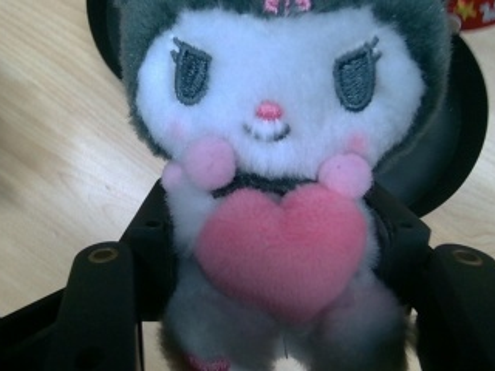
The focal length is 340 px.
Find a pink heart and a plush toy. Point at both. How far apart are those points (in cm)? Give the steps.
Pink heart: pixel (279, 251), depth ≈ 7.0 cm
Plush toy: pixel (283, 88), depth ≈ 7.1 cm
Difference across the image ≈ 3.4 cm
Depth difference = 7.1 - 7.0 = 0.1 cm
Total distance = sqrt(difference across the image^2 + depth difference^2) = sqrt(3.4^2 + 0.1^2) = 3.4 cm
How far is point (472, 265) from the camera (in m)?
0.07
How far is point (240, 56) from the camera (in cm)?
7.0
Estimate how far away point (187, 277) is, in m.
0.08
